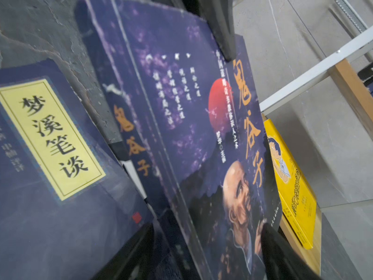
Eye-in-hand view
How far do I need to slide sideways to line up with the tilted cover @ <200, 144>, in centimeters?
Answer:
0.5 left
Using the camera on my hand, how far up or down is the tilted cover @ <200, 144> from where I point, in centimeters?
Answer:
5.4 up
